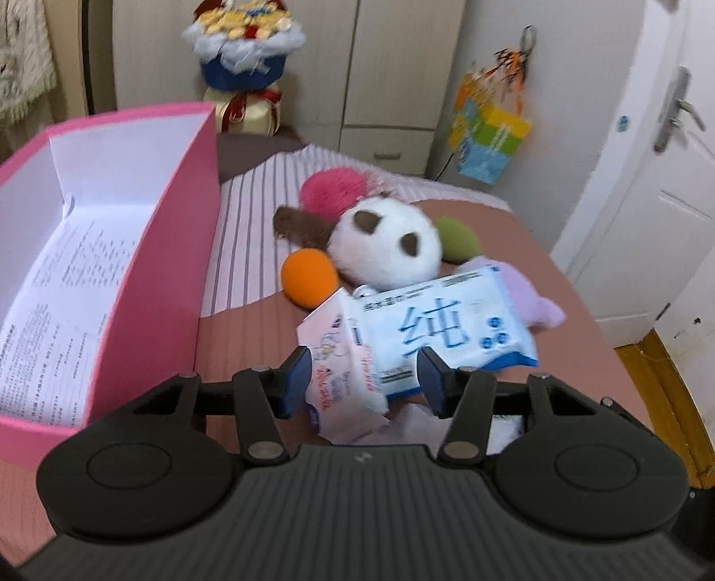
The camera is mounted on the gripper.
- quick q: the surface at (398,144) farther from cam than the surface at (196,273)?
- Yes.
- Let me know how far beyond the surface at (92,145) the surface at (450,160) sits along the viewing direction. Give it in metres.
- 0.852 m.
- Determine whether the surface at (223,102) is positioned farther from the camera than the surface at (283,32).
- Yes.
